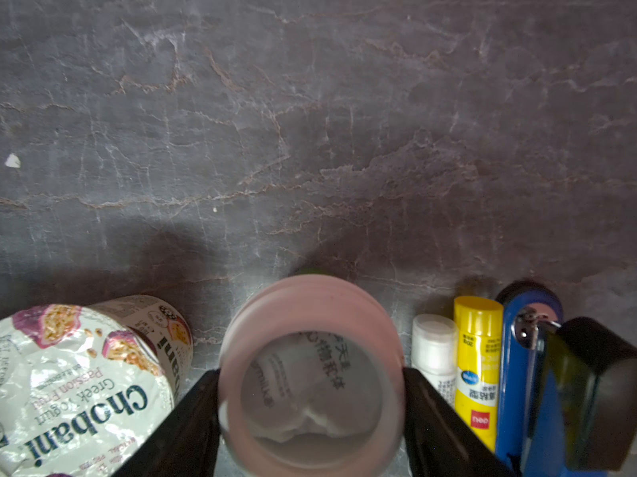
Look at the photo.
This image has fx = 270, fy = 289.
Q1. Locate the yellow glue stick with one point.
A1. <477, 363>

